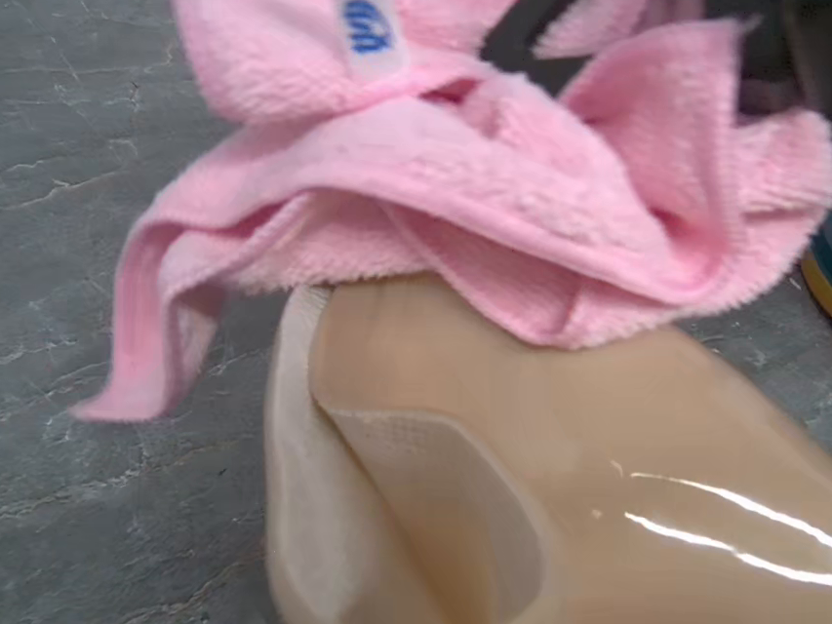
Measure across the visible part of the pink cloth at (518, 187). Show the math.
Physical span ≈ 13.1 cm
Edges: (237, 132), (804, 243)
Span in pixels = √((804 - 237)² + (243 - 132)²) = 578 px
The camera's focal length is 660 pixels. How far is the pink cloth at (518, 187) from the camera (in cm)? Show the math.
Depth = focal length × physical span / span in pixels = 660 × 13.1 / 578 = 15.0 cm
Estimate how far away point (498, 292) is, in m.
0.151
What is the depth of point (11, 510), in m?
0.197
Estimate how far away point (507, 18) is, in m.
0.171
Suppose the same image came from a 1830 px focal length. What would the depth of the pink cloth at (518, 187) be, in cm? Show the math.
Depth = focal length × physical span / span in pixels = 1830 × 13.1 / 578 = 41.5 cm
